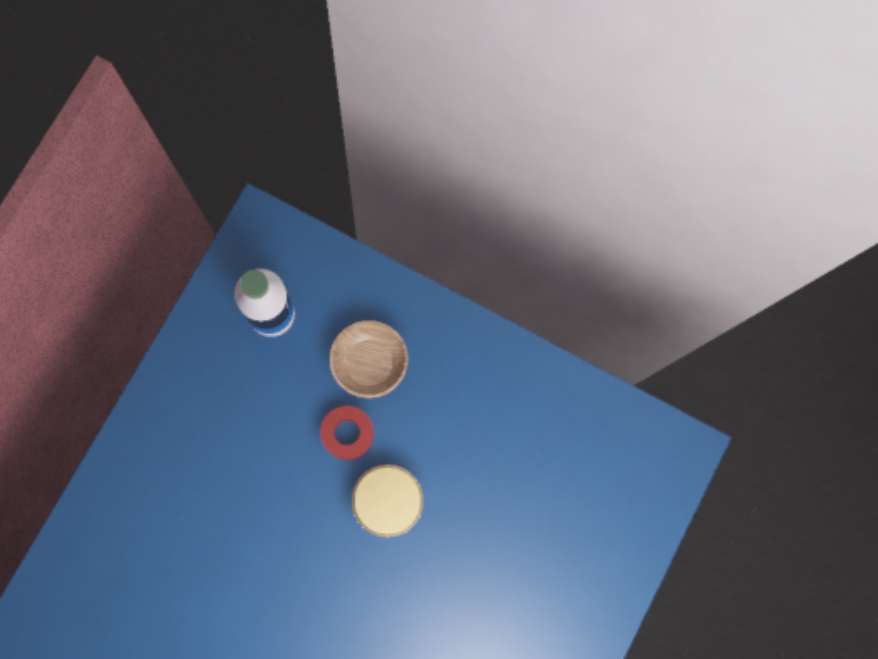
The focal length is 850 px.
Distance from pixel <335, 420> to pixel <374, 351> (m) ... 0.100
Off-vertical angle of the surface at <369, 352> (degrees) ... 90
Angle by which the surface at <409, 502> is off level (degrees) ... 0
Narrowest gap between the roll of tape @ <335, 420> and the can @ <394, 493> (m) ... 0.022
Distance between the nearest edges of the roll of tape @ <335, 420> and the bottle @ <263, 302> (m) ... 0.118
